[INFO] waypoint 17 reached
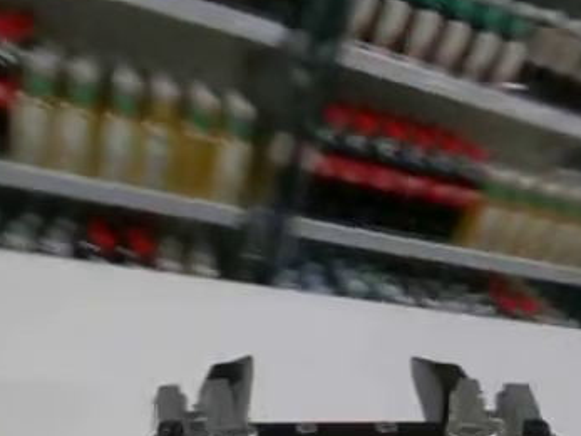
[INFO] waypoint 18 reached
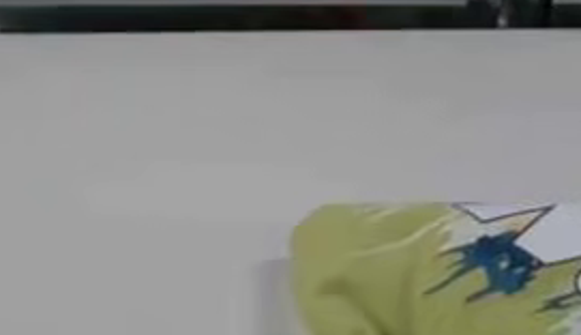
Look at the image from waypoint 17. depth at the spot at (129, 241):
1.14 m
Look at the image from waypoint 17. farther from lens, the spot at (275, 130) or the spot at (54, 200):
The spot at (54, 200)
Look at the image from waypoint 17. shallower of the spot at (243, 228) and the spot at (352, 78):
The spot at (243, 228)
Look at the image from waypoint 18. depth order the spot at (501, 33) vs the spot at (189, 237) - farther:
The spot at (501, 33)
